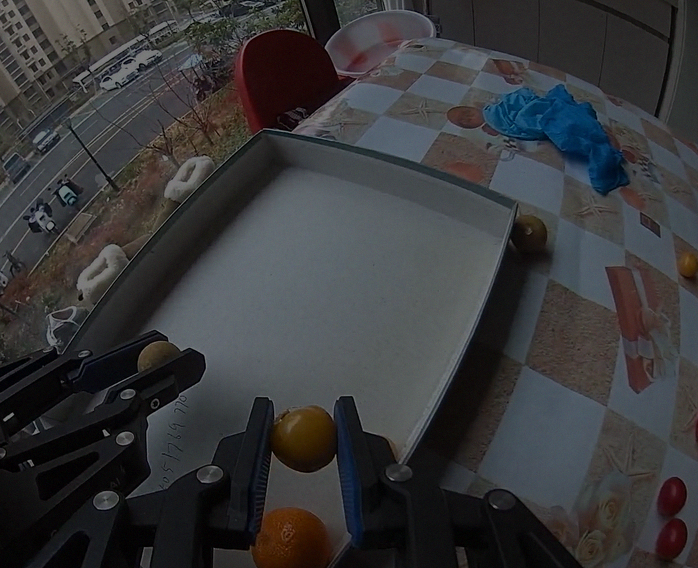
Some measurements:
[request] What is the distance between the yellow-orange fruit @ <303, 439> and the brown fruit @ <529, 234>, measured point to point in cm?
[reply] It comes to 18.4 centimeters.
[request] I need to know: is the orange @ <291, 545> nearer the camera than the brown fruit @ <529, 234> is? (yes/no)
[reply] yes
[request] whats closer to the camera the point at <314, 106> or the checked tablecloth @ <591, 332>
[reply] The checked tablecloth @ <591, 332> is closer to the camera.
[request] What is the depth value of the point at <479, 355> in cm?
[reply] Close to 18.1 centimeters.
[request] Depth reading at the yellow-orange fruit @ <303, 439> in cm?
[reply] 9.8 centimeters or so.
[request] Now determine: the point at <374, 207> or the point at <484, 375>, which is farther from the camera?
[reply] The point at <374, 207>.
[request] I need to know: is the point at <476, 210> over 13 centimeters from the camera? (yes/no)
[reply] yes
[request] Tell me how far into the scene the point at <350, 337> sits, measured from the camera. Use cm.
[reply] It's 19.3 centimeters away.
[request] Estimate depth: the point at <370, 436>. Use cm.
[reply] Maybe 9.4 centimeters.
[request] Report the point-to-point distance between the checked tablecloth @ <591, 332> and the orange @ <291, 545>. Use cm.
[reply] It comes to 20.4 centimeters.
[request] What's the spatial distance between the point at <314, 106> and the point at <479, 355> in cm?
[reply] My estimate is 86.6 centimeters.
